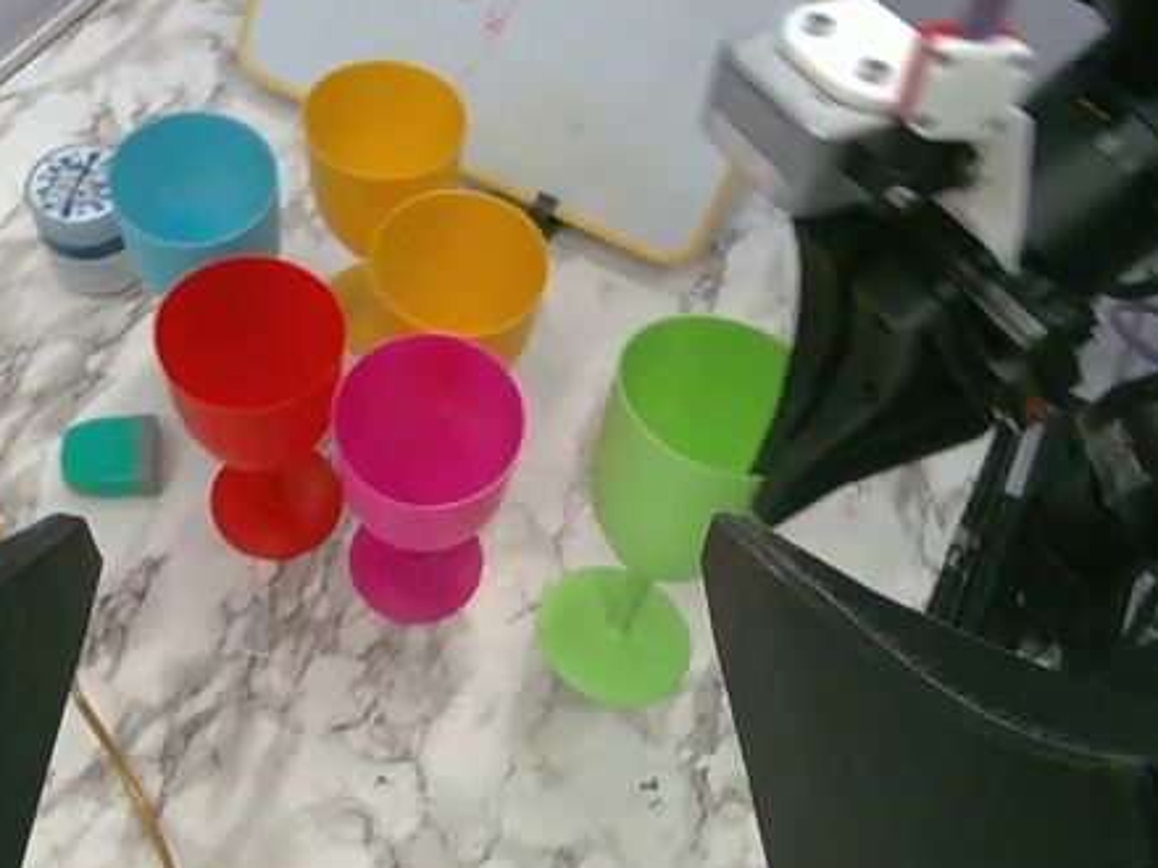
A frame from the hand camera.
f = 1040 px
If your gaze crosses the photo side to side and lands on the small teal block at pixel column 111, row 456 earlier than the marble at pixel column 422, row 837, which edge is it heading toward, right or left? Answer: Right
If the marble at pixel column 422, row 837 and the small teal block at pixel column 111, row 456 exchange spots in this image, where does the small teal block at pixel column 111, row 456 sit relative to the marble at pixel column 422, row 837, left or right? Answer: Right
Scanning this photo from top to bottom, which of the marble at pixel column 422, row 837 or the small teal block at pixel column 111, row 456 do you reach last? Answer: The marble
